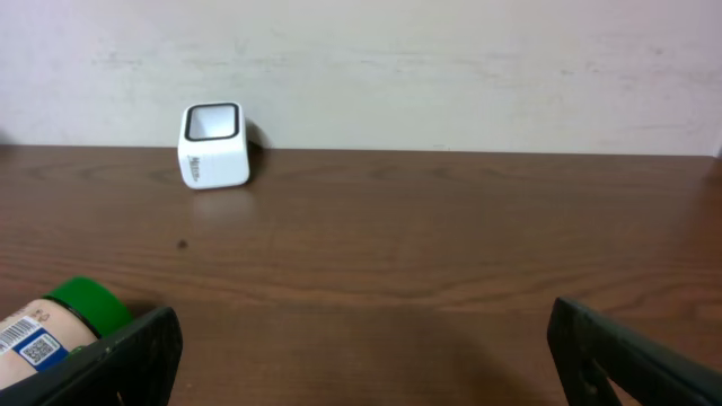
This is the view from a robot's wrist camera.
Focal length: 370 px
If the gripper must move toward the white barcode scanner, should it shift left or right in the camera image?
left
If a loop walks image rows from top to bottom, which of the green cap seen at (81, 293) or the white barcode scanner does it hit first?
the white barcode scanner
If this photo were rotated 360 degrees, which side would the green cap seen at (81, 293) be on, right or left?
left
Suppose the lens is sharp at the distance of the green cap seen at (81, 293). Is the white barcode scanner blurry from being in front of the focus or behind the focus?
behind the focus
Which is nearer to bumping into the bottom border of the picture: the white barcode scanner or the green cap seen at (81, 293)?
the green cap
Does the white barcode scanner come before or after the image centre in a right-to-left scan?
after
